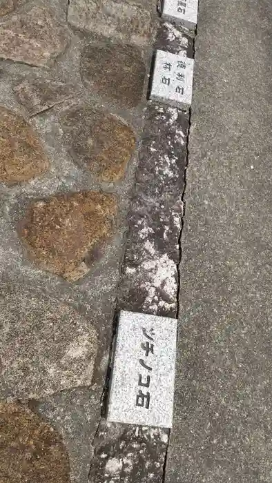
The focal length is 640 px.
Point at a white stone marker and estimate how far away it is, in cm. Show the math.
Pixel: (143, 371)
Edges: (140, 424), (147, 314)
Size in the image = √((147 − 140)² + (424 − 314)²) = 110 px
Real size ≈ 19.0 cm
Depth = focal length × real size ÷ size in the image = 640 × 19.0 ÷ 110 = 110.5 cm
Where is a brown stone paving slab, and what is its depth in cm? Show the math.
Pixel: (157, 216)
Edges: (146, 311), (167, 108)
Size in the image = √((167 − 146)² + (311 − 108)²) = 204 px
Real size ≈ 39.9 cm
Depth = focal length × real size ÷ size in the image = 640 × 39.9 ÷ 204 = 125.2 cm
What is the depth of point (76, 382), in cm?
109.7
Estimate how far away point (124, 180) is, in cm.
126.7
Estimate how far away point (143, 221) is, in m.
1.25
